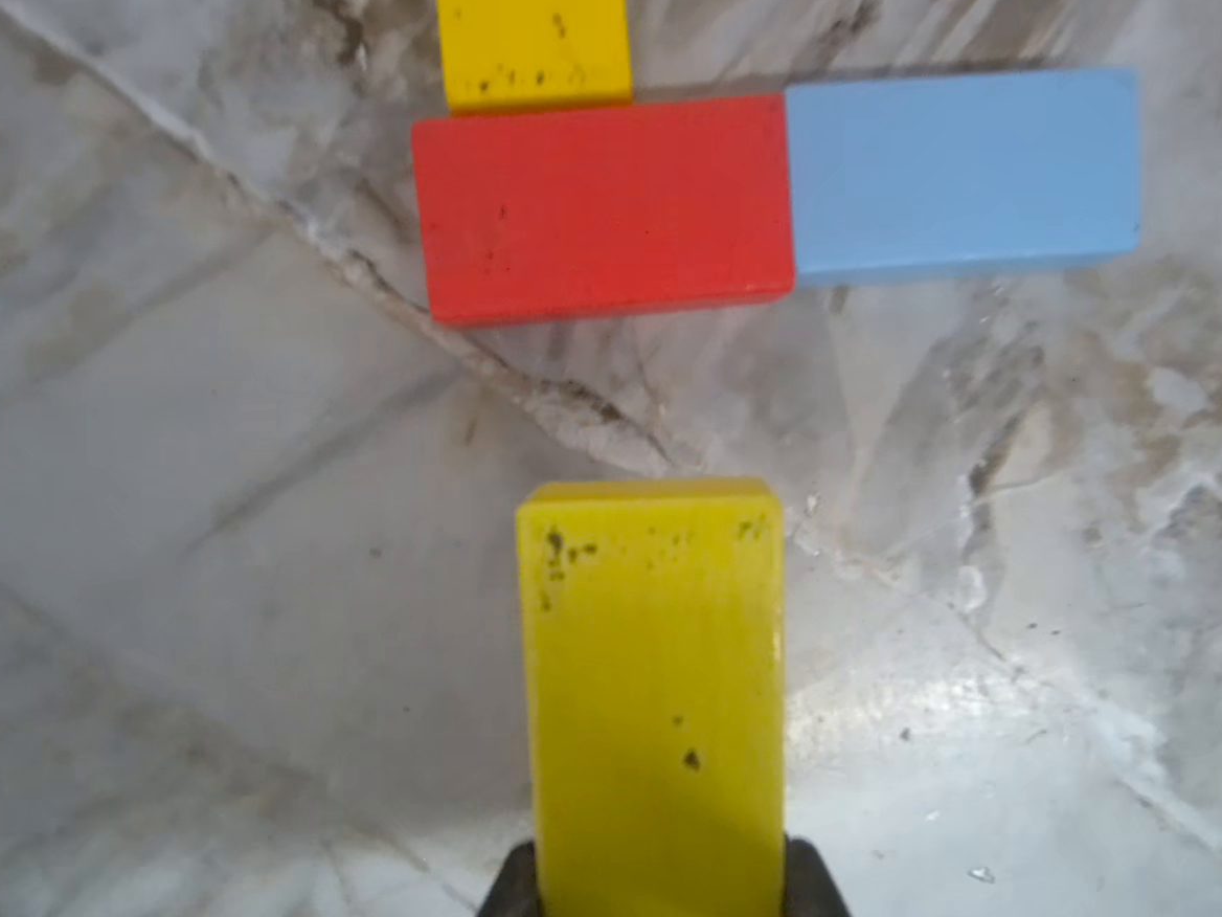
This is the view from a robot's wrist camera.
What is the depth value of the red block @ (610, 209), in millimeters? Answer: 109 millimeters.
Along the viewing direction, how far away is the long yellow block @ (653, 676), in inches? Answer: 3.0 inches.
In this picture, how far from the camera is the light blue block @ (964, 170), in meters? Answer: 0.114 meters.
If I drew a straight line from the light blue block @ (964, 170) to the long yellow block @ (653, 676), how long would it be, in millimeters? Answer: 91 millimeters.
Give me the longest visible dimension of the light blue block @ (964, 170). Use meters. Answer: 0.059 meters.
